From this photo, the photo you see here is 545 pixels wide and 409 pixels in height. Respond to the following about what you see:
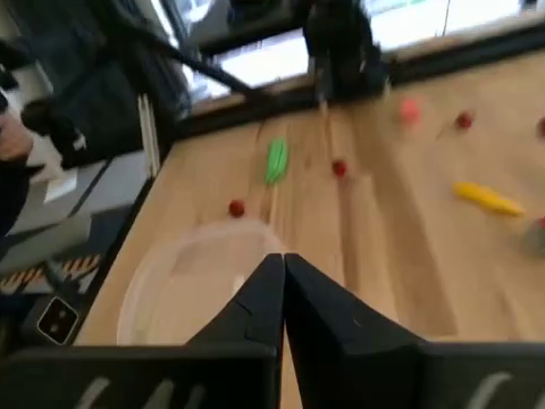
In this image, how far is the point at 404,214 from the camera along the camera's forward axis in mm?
419

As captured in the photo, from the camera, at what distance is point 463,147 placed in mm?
476

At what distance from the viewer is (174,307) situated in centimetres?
41.0

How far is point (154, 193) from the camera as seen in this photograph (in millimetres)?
614

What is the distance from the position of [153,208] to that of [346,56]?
0.402 m

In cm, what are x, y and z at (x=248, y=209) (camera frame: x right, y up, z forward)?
(-3.4, -0.7, 50.6)

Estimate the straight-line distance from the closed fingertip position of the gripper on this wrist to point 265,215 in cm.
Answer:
37.8

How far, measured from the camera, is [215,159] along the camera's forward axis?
64.1cm

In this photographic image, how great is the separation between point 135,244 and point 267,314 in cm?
49.3

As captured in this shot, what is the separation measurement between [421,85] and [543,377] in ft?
2.175

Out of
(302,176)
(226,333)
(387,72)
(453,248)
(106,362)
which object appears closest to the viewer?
(106,362)

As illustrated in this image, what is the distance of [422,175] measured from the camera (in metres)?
0.458

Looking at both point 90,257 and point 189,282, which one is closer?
point 189,282

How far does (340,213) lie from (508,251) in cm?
17.2

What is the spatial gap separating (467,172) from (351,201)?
135mm

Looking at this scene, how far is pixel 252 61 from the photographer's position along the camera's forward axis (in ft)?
3.092

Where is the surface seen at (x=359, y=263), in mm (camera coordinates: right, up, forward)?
(89, -60, 386)

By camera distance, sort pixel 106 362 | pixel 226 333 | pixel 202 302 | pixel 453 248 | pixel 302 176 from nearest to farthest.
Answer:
1. pixel 106 362
2. pixel 226 333
3. pixel 453 248
4. pixel 202 302
5. pixel 302 176

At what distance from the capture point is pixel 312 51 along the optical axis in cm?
61.8

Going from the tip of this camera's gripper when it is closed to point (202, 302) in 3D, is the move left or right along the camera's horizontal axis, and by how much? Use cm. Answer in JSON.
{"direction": "left", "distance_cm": 8.1}

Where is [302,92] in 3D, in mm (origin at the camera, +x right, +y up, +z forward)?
(55, 207, 689)

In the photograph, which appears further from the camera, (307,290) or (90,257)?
(90,257)

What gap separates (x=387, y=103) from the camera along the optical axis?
61.2 centimetres

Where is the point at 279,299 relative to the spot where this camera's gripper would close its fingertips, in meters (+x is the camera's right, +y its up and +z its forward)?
(-0.002, 0.000, -0.034)

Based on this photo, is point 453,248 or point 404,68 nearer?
point 453,248

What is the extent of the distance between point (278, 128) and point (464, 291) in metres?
0.420

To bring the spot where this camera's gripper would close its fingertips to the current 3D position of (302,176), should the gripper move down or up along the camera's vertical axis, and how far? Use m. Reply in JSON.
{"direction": "up", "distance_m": 0.058}
